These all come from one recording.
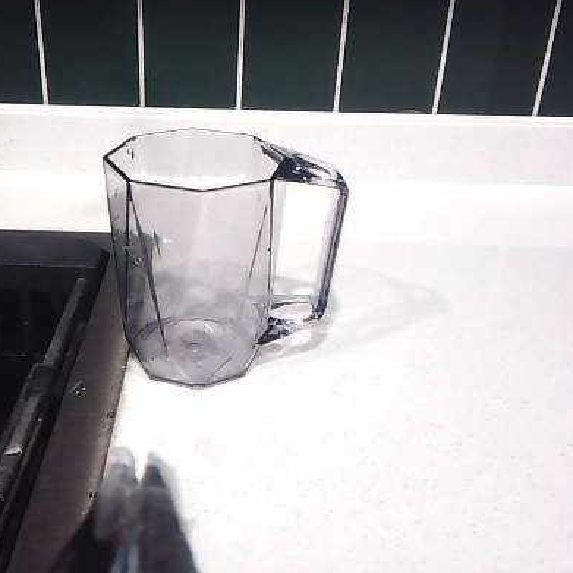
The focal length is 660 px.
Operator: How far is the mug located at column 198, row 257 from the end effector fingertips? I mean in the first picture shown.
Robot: about 17.7 cm
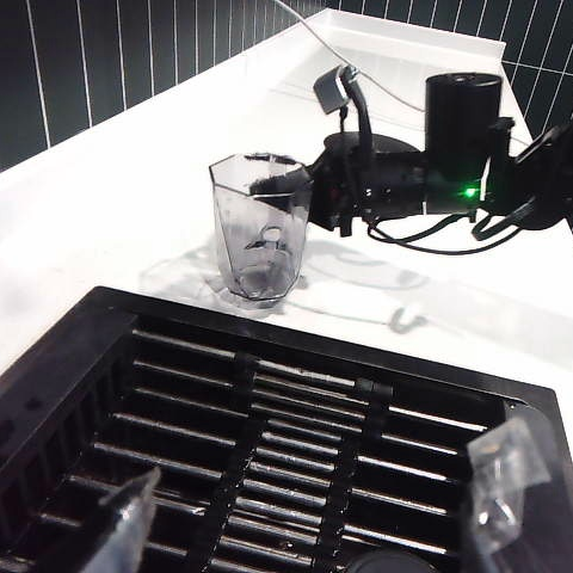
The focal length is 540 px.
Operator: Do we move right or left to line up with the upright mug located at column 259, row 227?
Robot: left
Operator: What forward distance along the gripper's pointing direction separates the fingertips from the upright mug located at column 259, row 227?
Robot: about 32.6 cm
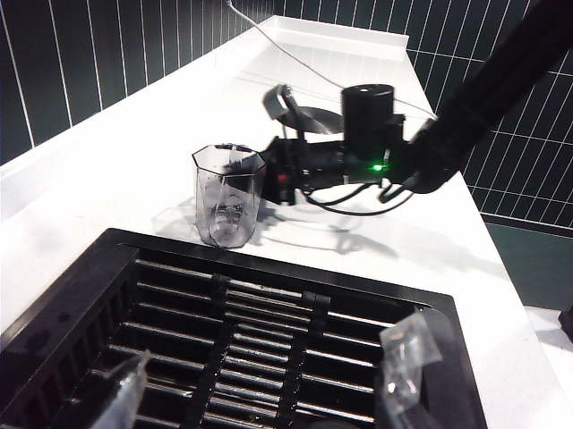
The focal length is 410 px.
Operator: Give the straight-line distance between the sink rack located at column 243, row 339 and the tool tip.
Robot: about 36.4 cm
